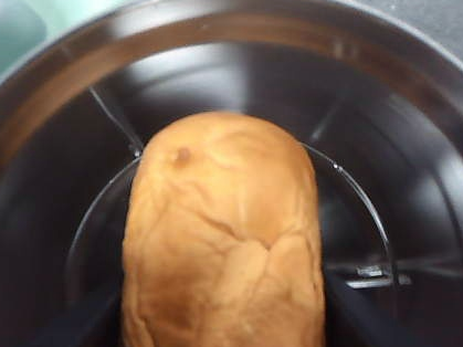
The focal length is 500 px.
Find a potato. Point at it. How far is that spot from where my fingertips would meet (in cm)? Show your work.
Where the fingertips would meet: pixel (225, 285), depth ~ 12.3 cm
Potato: pixel (222, 277), depth ~ 9.3 cm
Ahead = object depth - fingertip depth = 9.3 - 12.3 = -3.0 cm
Right of the fingertips ~ -0.1 cm
Down from the fingertips ~ -0.9 cm
Distance = sqrt(ahead**2 + right**2 + down**2) = sqrt((-3.0)**2 + (-0.1)**2 + (-0.9)**2) = 3.1 cm
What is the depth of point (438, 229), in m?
0.131
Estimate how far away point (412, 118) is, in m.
0.121
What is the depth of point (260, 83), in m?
0.131
